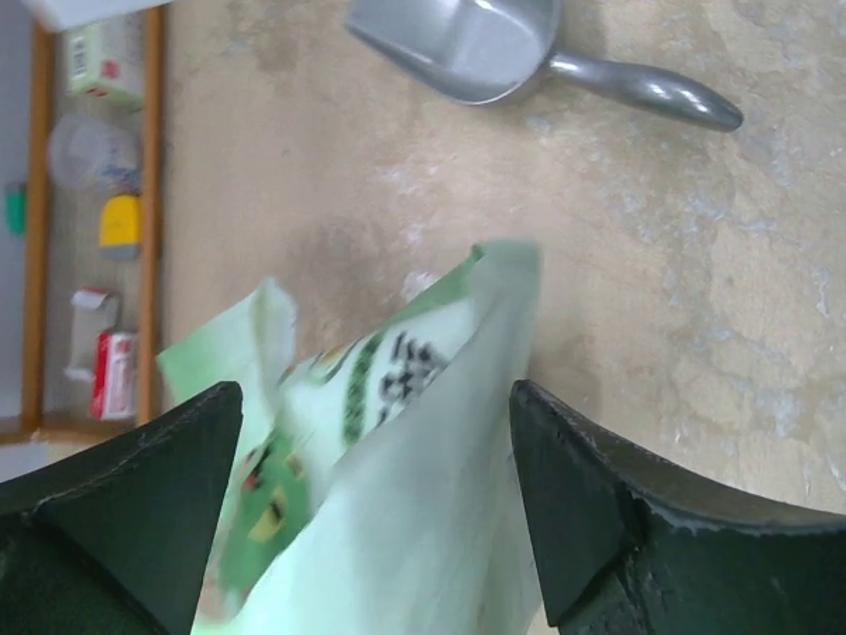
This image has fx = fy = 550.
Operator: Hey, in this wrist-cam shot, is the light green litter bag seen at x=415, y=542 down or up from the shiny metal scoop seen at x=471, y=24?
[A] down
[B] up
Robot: A
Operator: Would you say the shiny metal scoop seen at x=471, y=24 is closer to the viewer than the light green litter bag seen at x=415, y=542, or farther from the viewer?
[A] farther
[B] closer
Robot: A
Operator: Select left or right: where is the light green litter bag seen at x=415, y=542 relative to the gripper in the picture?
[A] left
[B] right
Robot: B
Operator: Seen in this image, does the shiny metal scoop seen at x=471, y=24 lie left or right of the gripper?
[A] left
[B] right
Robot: B
